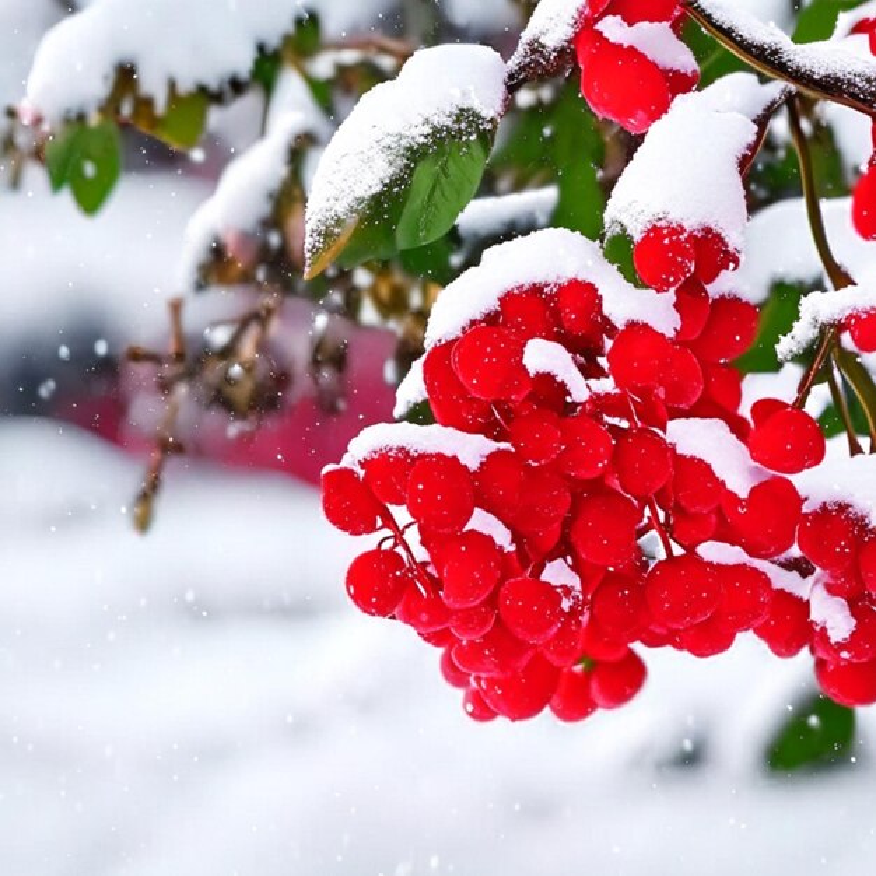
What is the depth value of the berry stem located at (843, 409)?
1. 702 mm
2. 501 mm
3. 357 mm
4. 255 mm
4.

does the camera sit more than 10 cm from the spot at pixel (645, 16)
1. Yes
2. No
1.

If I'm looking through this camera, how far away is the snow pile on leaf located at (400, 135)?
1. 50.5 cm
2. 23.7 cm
2.

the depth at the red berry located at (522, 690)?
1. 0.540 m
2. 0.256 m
2.

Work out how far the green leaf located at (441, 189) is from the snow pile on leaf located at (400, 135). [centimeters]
0.8 cm

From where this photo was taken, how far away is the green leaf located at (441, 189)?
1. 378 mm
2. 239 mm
2.

